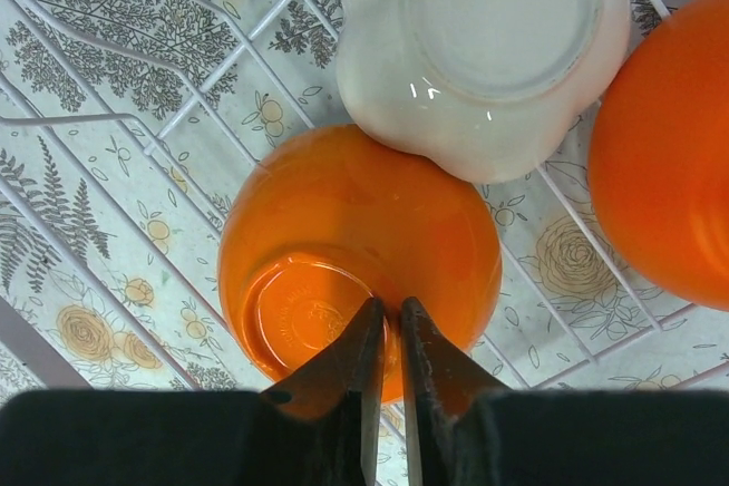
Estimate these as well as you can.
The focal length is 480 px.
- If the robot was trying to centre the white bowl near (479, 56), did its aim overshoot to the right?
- no
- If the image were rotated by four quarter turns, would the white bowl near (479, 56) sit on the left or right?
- right
